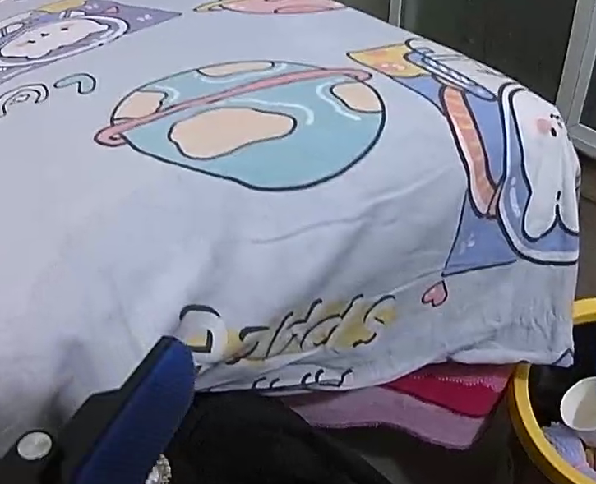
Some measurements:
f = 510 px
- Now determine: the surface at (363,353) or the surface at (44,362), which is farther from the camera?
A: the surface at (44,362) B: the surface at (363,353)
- B
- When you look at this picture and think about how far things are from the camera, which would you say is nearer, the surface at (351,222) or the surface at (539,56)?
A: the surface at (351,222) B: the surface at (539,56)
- A
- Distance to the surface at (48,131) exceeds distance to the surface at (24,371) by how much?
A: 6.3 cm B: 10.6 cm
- B
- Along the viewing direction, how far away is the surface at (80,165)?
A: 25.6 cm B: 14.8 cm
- A
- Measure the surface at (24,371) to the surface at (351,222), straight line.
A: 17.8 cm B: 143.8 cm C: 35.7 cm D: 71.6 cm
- A
